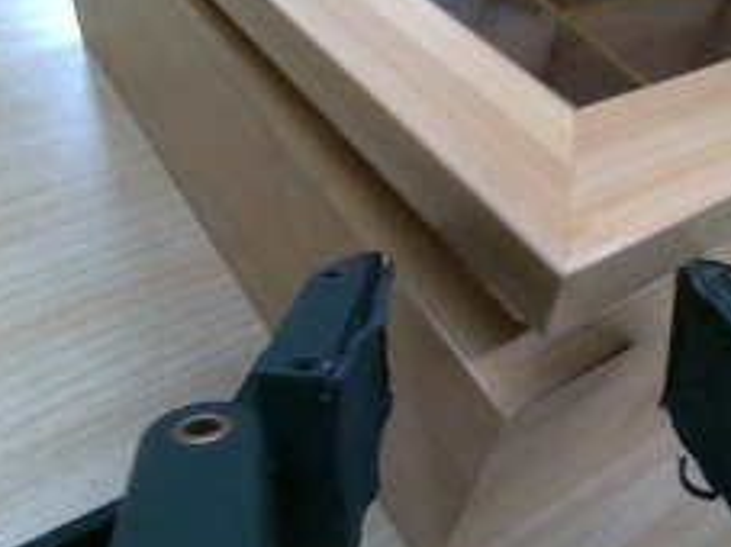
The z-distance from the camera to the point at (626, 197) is 3 in.
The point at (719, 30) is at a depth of 8 in.
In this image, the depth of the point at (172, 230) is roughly 8 in.
